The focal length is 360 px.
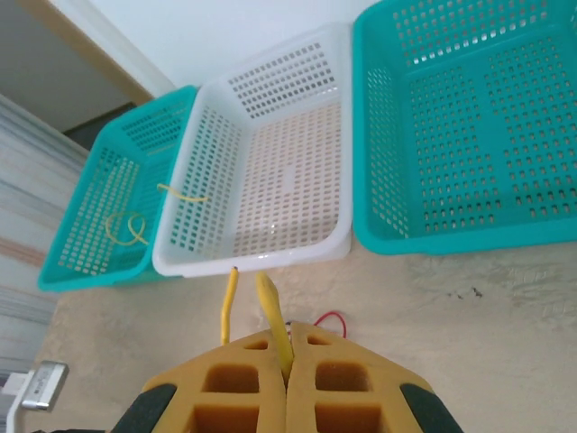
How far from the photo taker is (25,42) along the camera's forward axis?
241.4 cm

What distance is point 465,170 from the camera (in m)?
0.40

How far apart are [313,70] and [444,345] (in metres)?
0.41

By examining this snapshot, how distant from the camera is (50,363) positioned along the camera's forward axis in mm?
352

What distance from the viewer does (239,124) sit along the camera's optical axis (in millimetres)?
623

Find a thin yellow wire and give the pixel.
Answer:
(270,311)

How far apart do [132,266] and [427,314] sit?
493 mm

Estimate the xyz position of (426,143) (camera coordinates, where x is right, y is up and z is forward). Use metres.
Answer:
(0.176, 0.088, 0.444)

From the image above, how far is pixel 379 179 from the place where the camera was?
0.37 metres

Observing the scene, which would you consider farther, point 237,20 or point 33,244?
point 33,244

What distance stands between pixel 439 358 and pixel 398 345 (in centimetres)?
4.0

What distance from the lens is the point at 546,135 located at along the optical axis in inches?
14.73

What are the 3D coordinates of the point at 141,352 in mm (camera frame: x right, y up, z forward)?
(-218, -207, 529)

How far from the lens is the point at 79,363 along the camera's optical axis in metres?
0.59

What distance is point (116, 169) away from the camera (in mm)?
719

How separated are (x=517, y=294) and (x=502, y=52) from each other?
311mm

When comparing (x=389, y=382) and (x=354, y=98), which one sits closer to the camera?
(x=389, y=382)

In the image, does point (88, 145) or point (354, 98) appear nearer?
point (354, 98)
